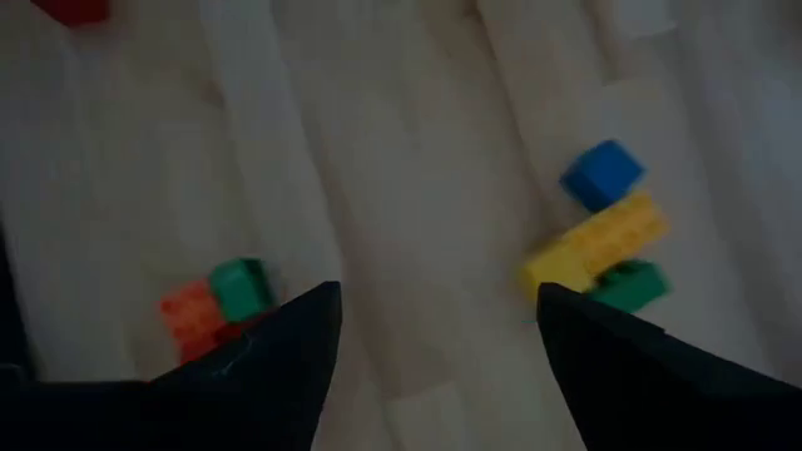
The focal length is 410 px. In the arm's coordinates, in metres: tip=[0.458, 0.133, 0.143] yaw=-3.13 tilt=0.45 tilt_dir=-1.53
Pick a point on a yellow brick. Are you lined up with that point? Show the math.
Yellow brick: pixel (610, 237)
Going straight down, the gripper lands at: (425, 279)
Error right in the image ≈ 0.113 m
Error up in the image ≈ 0.026 m
Image right, in the arm's axes = (cos(yaw), sin(yaw)) = (cos(-3.13), sin(-3.13)) = (-1.000, -0.012)
Image up, in the arm's axes = (-sin(yaw), cos(yaw)) = (0.012, -1.000)
Move = error right × image right + error up × image up = 0.113 × (-1.000, -0.012) + 0.026 × (0.012, -1.000) = (-0.113, -0.027) m
Goal = tip + move = (0.458, 0.133) + (-0.113, -0.027) = (0.345, 0.106) m
Distance to move = √((-0.113)² + (-0.027)²) = 0.116 m
Lined up (within 0.02 m)? 0.116 ≥ 0.02, so no
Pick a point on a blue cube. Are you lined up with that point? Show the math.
Blue cube: pixel (605, 171)
Going straight down, the gripper lands at: (425, 279)
Error right in the image ≈ 0.108 m
Error up in the image ≈ 0.065 m
Image right, in the arm's axes = (cos(yaw), sin(yaw)) = (cos(-3.13), sin(-3.13)) = (-1.000, -0.012)
Image up, in the arm's axes = (-sin(yaw), cos(yaw)) = (0.012, -1.000)
Move = error right × image right + error up × image up = 0.108 × (-1.000, -0.012) + 0.065 × (0.012, -1.000) = (-0.107, -0.066) m
Goal = tip + move = (0.458, 0.133) + (-0.107, -0.066) = (0.351, 0.067) m
Distance to move = √((-0.107)² + (-0.066)²) = 0.126 m
Lined up (within 0.02 m)? 0.126 ≥ 0.02, so no
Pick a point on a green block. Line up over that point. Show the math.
Green block: pixel (238, 279)
Going straight down, the gripper lands at: (425, 279)
Error right in the image ≈ -0.104 m
Error up in the image ≈ 0.000 m
Image right, in the arm's axes = (cos(yaw), sin(yaw)) = (cos(-3.13), sin(-3.13)) = (-1.000, -0.012)
Image up, in the arm's axes = (-sin(yaw), cos(yaw)) = (0.012, -1.000)
Move = error right × image right + error up × image up = -0.104 × (-1.000, -0.012) + 0.000 × (0.012, -1.000) = (0.104, 0.001) m
Goal = tip + move = (0.458, 0.133) + (0.104, 0.001) = (0.562, 0.134) m
Distance to move = √(0.104² + 0.001²) = 0.104 m
Lined up before the move (within 0.02 m)? 0.104 ≥ 0.02, so no
